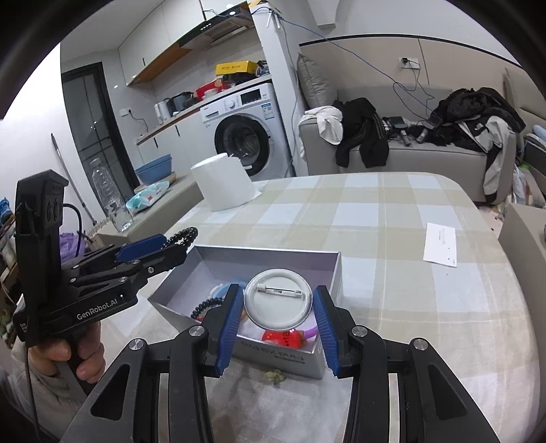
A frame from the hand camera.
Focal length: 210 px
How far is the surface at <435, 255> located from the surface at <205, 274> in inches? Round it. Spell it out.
twelve inches
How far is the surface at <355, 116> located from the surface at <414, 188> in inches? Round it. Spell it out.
thirty-seven inches
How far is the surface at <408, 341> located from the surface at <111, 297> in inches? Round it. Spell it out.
nine inches
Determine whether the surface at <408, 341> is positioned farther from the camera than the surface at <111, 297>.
yes
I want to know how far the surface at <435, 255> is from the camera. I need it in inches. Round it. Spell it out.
eight inches
